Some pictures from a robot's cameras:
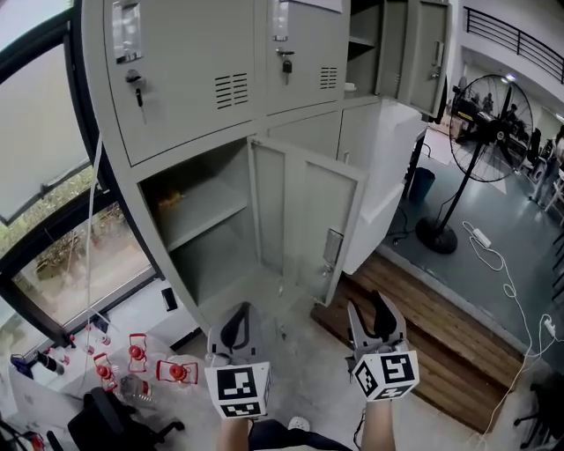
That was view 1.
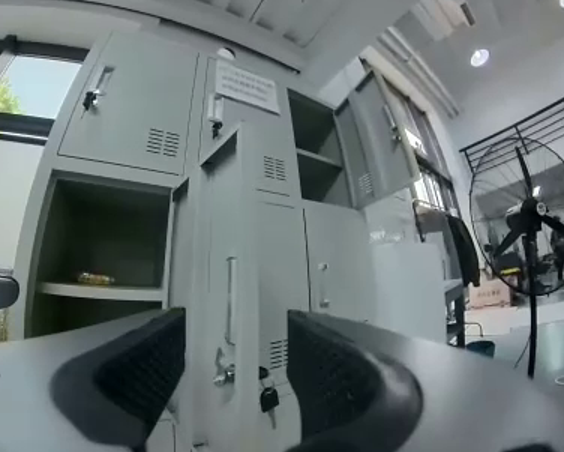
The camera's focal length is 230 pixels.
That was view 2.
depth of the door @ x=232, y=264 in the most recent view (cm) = 23.5
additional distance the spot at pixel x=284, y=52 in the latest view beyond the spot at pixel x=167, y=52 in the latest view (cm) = 92.2
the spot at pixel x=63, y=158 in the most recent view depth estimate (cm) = 28.9
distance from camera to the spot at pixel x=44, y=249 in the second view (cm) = 27.8
